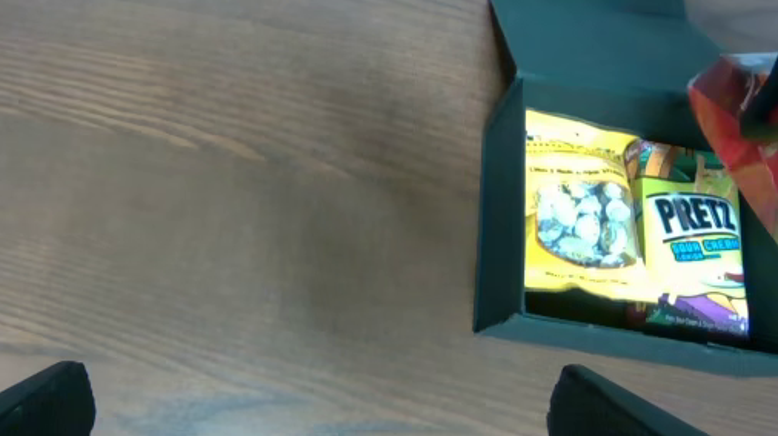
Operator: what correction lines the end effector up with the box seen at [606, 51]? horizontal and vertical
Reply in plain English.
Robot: You'd go 242mm to the right and 13mm up.
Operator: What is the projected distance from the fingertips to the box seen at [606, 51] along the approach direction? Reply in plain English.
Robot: 364mm along the approach axis.
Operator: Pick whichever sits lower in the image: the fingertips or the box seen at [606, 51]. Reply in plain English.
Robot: The fingertips are lower in the image.
